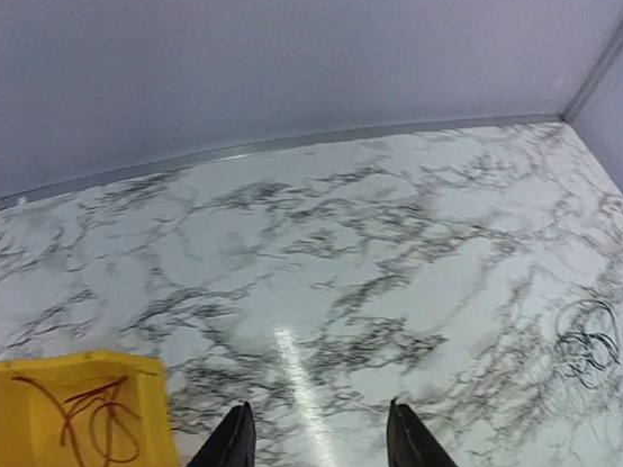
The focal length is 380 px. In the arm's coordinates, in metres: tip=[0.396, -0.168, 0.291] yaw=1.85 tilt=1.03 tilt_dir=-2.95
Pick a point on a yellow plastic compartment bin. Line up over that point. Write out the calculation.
Yellow plastic compartment bin: pixel (74, 421)
Going straight down, the gripper lands at: (280, 443)
Error right in the image ≈ -0.214 m
Error up in the image ≈ -0.004 m
Image right, in the arm's axes = (cos(yaw), sin(yaw)) = (cos(1.85), sin(1.85)) = (-0.276, 0.961)
Image up, in the arm's axes = (-sin(yaw), cos(yaw)) = (-0.961, -0.276)
Move = error right · image right + error up · image up = -0.214 · (-0.276, 0.961) + (-0.004) · (-0.961, -0.276) = (0.063, -0.205) m
Goal = tip + move = (0.396, -0.168) + (0.063, -0.205) = (0.459, -0.373) m
Distance to move = √(0.063² + (-0.205)²) = 0.214 m
Lined up already (within 0.02 m)? 0.214 ≥ 0.02, so no
